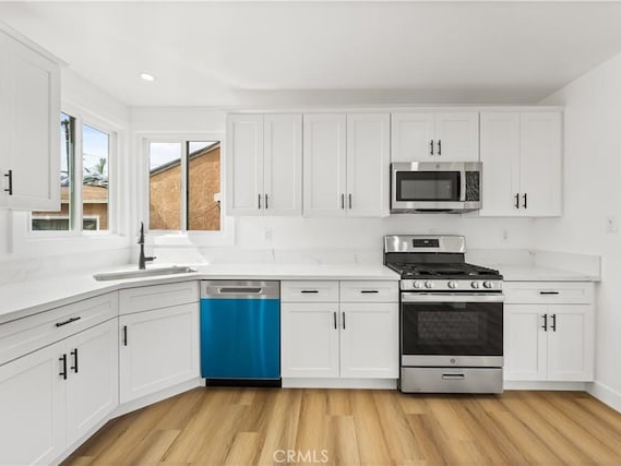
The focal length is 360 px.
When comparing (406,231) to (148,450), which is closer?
(148,450)

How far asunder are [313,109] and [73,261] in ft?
7.58

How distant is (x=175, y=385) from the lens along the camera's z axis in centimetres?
278

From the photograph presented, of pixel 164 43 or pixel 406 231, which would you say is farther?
pixel 406 231

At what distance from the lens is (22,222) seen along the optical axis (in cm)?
242

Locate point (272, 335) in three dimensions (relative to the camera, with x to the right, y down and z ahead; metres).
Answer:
(-0.30, 0.81, 2.85)

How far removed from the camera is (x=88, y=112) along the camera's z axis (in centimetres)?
306

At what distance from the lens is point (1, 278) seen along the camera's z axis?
2.25 meters

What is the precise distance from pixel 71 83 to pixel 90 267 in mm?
1466

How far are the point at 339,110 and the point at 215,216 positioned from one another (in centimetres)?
161

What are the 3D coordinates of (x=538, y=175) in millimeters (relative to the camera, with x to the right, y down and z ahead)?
(1989, -504, 3085)

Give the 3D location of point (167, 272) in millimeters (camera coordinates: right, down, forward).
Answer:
(-1207, 332, 3072)

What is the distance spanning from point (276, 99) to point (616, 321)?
10.7 feet

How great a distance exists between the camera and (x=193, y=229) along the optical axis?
12.1 feet

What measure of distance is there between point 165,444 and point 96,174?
242 cm

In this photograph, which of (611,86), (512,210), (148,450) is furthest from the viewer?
(512,210)

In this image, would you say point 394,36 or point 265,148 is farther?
point 265,148

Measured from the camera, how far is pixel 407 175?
3084mm

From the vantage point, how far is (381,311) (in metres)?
2.80

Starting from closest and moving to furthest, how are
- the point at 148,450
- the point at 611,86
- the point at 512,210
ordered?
the point at 148,450, the point at 611,86, the point at 512,210

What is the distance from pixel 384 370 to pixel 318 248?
128 centimetres

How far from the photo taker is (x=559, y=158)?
10.0 ft

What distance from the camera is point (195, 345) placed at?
286 cm
